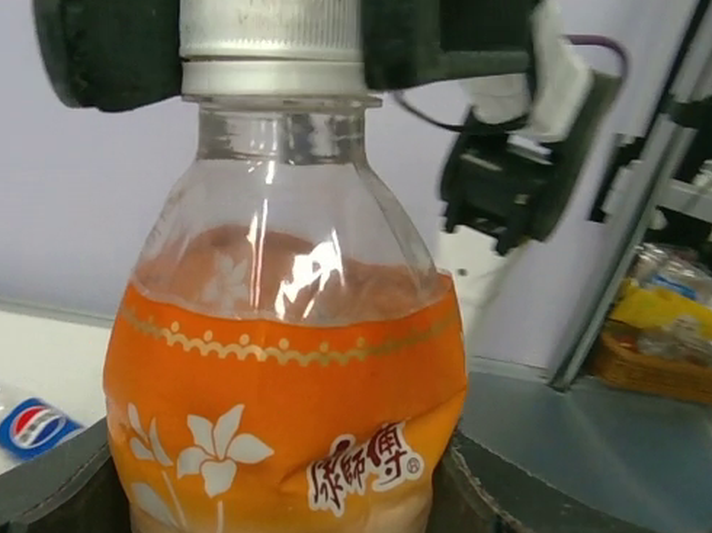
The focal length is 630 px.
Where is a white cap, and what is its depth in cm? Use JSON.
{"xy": [268, 22], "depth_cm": 8.3}
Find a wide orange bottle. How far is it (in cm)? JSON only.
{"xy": [284, 372], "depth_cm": 8.1}
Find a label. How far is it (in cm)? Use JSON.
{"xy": [37, 426], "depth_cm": 65.6}
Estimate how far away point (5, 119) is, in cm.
79.7
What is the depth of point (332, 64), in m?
0.084
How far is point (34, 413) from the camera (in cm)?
67.0
